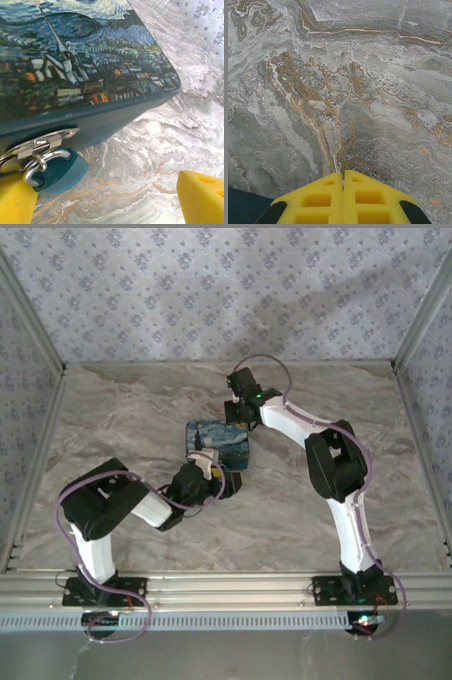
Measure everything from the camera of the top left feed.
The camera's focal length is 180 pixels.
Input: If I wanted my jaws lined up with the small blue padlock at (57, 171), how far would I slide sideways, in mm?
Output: Left by 22 millimeters
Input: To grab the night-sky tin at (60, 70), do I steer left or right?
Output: Left
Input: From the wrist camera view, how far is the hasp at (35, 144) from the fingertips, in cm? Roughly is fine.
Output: 5 centimeters
